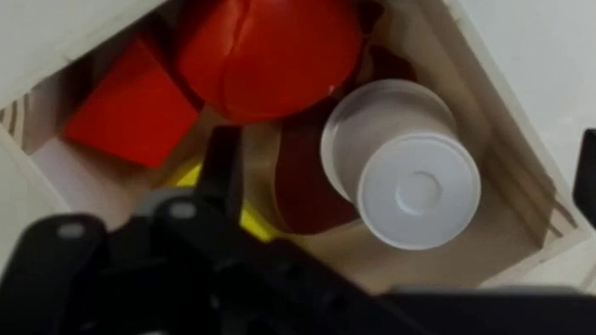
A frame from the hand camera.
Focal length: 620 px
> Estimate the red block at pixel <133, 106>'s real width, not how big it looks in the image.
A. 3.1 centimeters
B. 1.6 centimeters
A
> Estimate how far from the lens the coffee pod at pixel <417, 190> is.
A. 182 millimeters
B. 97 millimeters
A
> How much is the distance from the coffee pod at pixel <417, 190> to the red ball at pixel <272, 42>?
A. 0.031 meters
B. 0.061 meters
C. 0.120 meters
B
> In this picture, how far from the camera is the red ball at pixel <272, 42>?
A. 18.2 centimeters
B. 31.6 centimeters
A
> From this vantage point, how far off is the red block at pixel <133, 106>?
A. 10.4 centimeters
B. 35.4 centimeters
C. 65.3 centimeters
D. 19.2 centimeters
D
